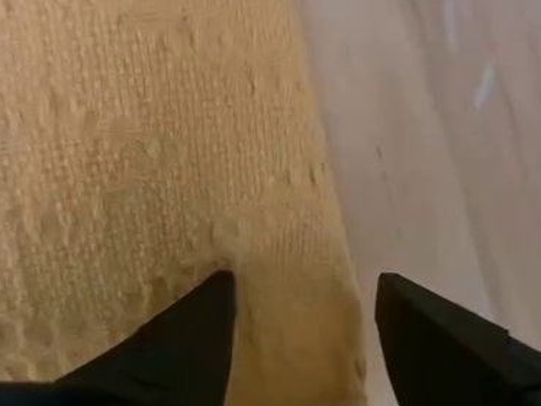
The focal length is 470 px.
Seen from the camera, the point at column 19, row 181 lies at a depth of 114 millimetres.
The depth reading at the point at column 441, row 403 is 76 millimetres.
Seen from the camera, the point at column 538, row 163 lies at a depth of 124 millimetres.
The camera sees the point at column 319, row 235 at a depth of 120 millimetres.
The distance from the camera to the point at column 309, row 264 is 120 millimetres.
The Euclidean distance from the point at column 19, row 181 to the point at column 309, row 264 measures 76 millimetres.
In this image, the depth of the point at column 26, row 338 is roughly 114 millimetres.
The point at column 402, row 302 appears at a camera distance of 90 millimetres.
